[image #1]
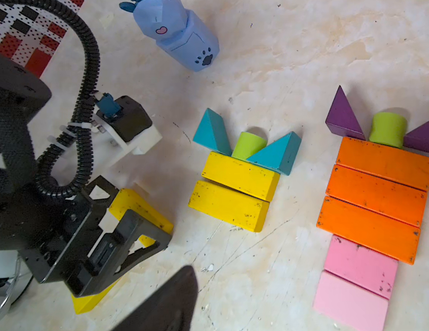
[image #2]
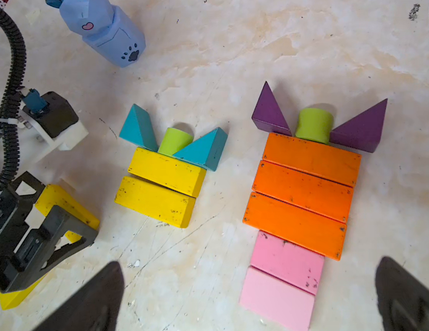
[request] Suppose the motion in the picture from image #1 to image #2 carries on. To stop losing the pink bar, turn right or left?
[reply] Left
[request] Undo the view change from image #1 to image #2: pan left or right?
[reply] Left
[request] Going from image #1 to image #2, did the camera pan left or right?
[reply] Right
